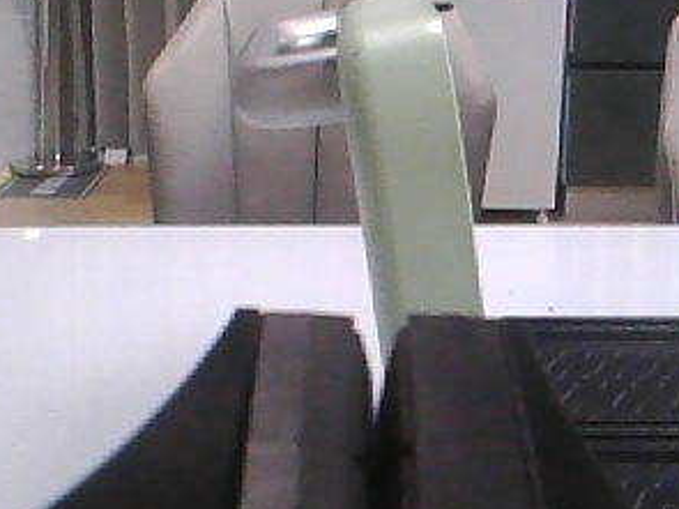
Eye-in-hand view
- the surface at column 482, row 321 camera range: 11 centimeters
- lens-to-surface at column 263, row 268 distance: 86 centimeters
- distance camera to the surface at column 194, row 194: 161 centimeters
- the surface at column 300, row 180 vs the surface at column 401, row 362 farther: the surface at column 300, row 180
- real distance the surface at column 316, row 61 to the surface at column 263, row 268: 51 centimeters
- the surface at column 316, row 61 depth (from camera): 36 centimeters
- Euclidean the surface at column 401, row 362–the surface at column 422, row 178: 22 centimeters
